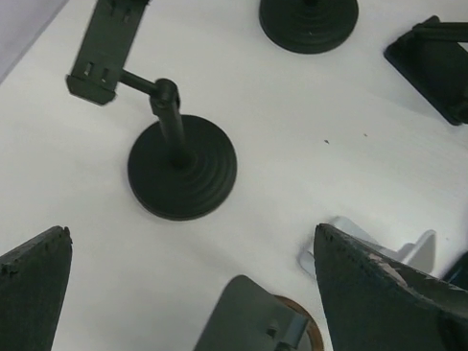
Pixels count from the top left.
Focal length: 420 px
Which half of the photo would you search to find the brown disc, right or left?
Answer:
right
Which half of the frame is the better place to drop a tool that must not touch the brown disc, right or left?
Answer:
left
